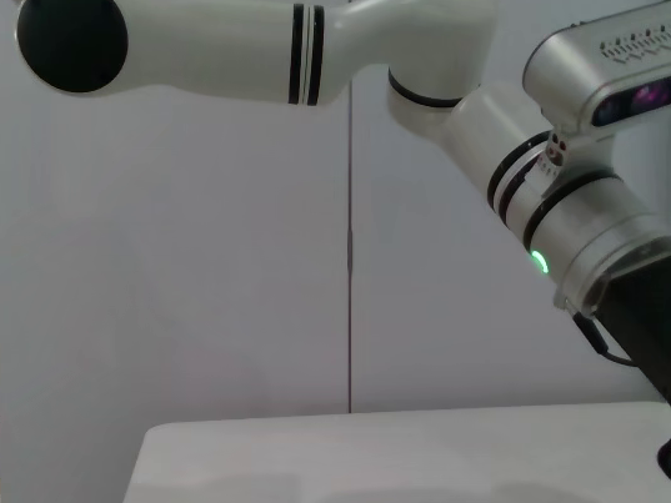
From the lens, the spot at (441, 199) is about 33.2 inches away.
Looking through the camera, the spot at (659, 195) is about 34.2 inches away.
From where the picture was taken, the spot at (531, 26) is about 32.8 inches away.
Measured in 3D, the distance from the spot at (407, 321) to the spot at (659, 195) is 12.7 inches.
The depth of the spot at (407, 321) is 33.5 inches.
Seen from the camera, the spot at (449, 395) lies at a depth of 34.2 inches.
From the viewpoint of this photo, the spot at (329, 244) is 32.7 inches away.
